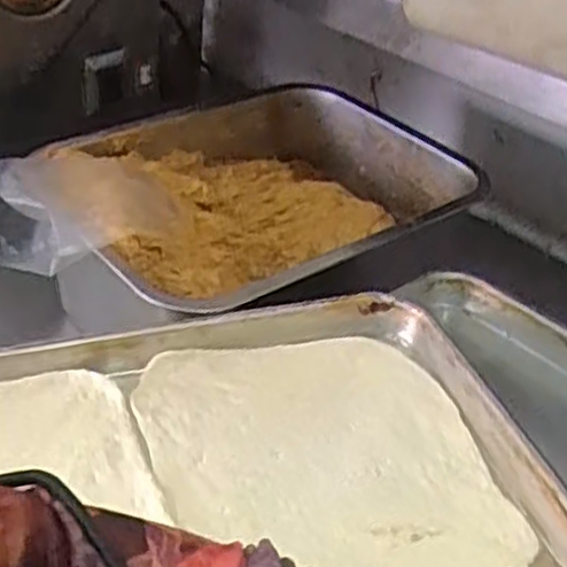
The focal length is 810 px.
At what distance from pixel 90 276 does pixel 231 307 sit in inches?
8.59

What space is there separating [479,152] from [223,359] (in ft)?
1.949

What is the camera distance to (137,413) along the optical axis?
47.6 cm

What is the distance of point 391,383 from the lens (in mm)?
522

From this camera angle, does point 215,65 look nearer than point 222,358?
No

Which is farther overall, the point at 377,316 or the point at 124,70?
the point at 124,70

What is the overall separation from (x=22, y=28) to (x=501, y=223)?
0.561 m

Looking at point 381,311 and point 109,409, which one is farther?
point 381,311

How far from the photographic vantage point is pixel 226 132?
0.814 m

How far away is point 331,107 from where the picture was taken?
82.4cm

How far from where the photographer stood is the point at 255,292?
0.557 metres

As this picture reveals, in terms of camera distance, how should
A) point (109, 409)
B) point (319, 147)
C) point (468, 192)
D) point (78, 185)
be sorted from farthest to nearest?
point (319, 147)
point (468, 192)
point (78, 185)
point (109, 409)

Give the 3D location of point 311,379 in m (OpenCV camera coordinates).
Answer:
(0.018, 0.062, 0.521)

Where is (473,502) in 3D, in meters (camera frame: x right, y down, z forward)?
(0.106, 0.123, 0.456)

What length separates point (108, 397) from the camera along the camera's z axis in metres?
0.484

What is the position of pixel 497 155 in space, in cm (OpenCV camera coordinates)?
(26.0, -15.6, 100.6)

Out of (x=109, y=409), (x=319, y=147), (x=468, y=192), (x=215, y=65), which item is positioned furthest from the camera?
(x=215, y=65)

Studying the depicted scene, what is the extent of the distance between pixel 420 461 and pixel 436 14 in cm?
30.8

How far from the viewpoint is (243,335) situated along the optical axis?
53.3cm

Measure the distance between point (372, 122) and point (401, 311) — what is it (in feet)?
0.977

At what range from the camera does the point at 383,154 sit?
817 millimetres

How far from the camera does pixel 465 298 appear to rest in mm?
643

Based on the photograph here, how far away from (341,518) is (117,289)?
1.210 feet
